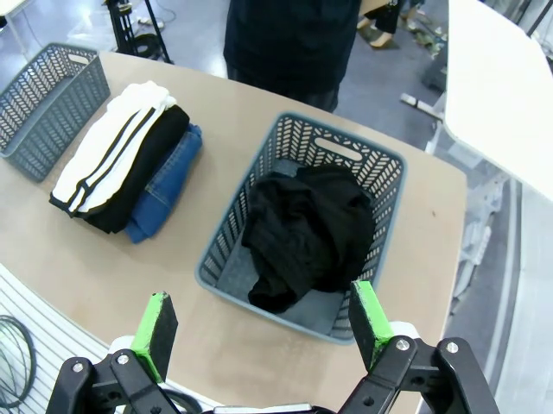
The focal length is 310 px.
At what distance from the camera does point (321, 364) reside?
0.456 m

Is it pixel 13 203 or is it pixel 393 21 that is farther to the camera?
pixel 393 21

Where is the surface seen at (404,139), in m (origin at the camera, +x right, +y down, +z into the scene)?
(0.777, -0.453, 1.752)

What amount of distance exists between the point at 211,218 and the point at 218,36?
198.9 cm

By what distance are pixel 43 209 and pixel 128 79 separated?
1.208 ft

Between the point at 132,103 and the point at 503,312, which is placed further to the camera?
the point at 503,312

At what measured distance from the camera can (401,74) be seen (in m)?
2.001

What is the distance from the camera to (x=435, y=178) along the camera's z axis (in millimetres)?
607

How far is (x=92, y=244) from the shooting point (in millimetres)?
501

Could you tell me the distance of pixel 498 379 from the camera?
1.171 meters

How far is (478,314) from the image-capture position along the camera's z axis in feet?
4.499

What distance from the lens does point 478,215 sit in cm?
153.2

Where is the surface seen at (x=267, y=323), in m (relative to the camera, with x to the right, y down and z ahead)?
(-0.014, 0.174, 0.477)

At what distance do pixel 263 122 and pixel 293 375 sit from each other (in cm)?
48.1

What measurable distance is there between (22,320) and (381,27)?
2666 mm

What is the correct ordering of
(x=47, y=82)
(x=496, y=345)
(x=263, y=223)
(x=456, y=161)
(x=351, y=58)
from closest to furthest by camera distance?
(x=263, y=223) < (x=47, y=82) < (x=496, y=345) < (x=456, y=161) < (x=351, y=58)

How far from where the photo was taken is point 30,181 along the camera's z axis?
21.22 inches

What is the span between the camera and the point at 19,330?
532 millimetres

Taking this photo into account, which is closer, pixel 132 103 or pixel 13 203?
pixel 132 103

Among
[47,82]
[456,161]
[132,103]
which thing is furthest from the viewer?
[456,161]

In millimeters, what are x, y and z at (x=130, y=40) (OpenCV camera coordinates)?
(-832, -995, 1461)

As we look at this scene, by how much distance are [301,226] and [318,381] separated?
25.5cm

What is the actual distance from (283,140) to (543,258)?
65.19 inches
